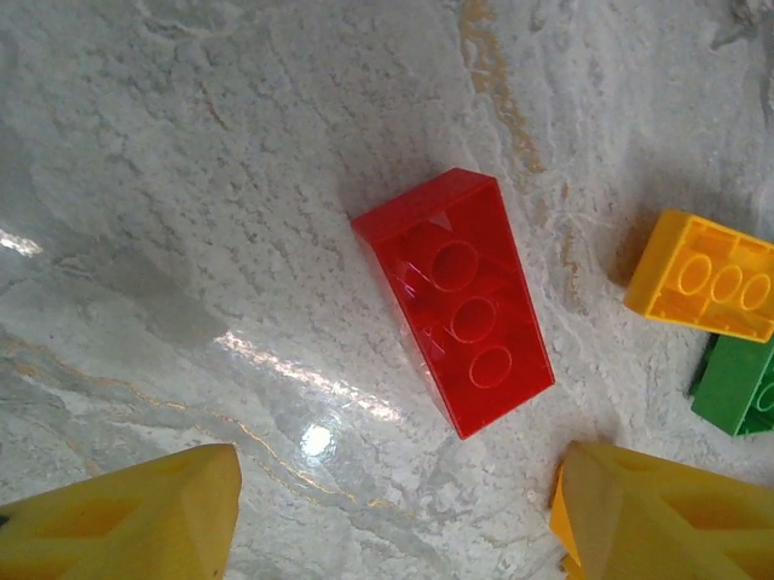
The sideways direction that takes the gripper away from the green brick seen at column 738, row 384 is left.
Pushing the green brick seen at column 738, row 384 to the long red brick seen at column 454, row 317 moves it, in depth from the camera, closer
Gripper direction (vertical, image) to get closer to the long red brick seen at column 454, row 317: up.
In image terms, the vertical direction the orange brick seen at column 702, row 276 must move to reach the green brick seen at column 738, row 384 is down.
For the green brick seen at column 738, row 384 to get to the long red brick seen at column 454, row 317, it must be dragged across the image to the left.
